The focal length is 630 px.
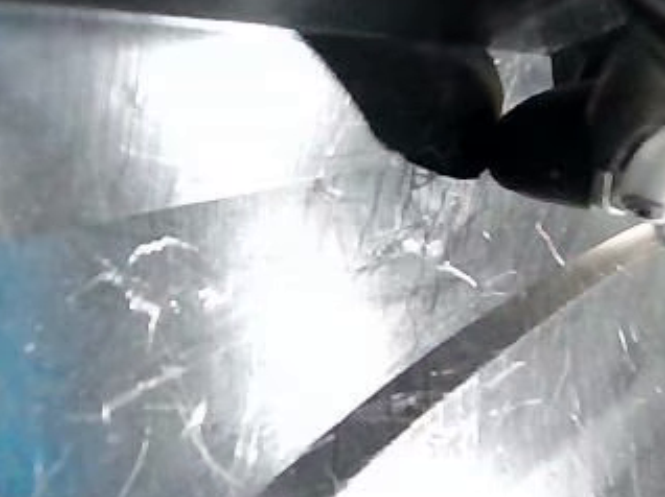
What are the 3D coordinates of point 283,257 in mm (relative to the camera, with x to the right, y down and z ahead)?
(-6, 1, 81)

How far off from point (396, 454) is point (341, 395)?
0.043ft

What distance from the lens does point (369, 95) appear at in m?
0.089

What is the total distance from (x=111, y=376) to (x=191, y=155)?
0.026 metres

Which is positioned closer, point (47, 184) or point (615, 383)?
point (47, 184)

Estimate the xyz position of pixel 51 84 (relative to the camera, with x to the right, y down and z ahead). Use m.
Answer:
(-0.030, -0.017, 0.063)

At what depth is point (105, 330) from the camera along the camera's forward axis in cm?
6.6

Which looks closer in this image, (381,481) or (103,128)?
(103,128)

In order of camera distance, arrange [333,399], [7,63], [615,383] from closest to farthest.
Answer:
[7,63]
[333,399]
[615,383]

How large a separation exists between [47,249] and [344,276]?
0.039 meters

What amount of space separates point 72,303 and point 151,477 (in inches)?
0.81

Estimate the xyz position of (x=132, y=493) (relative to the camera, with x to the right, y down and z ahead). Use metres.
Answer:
(-0.021, 0.026, 0.067)

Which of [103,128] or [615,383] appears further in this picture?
[615,383]

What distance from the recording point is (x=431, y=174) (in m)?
0.097

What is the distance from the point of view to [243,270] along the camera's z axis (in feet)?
0.253

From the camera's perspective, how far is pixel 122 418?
2.61 inches

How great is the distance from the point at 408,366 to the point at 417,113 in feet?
0.123

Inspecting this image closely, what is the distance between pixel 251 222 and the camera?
0.256ft

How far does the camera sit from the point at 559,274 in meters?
0.119

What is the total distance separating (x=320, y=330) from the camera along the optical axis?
8.3cm

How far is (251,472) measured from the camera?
76 millimetres

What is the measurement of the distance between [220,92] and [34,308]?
3.3 cm

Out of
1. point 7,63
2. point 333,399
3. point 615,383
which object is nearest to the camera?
point 7,63
